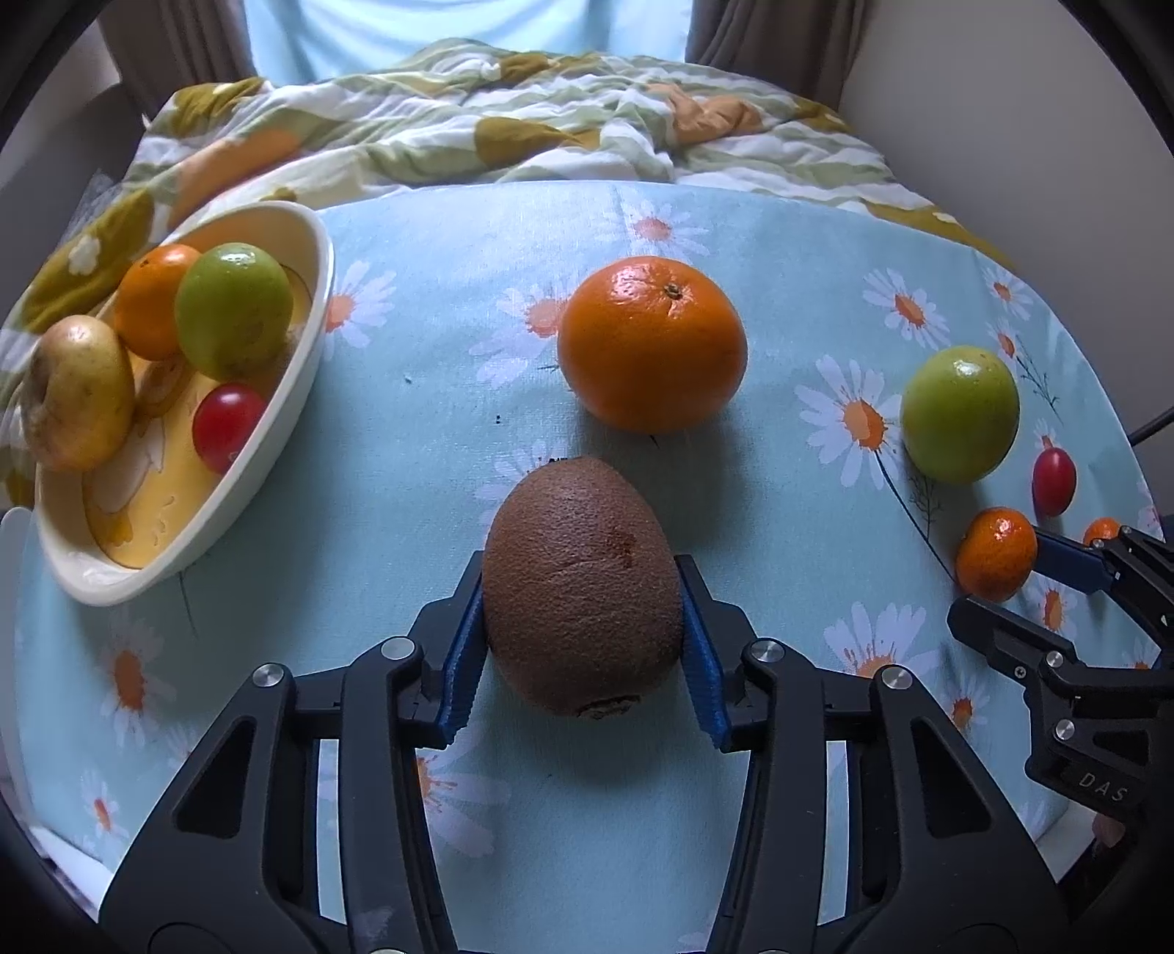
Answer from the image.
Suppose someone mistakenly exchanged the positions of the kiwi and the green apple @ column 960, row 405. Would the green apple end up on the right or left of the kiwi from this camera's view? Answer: left
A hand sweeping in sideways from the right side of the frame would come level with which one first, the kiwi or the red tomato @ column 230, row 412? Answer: the kiwi
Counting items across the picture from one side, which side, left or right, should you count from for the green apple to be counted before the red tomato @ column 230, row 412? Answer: right
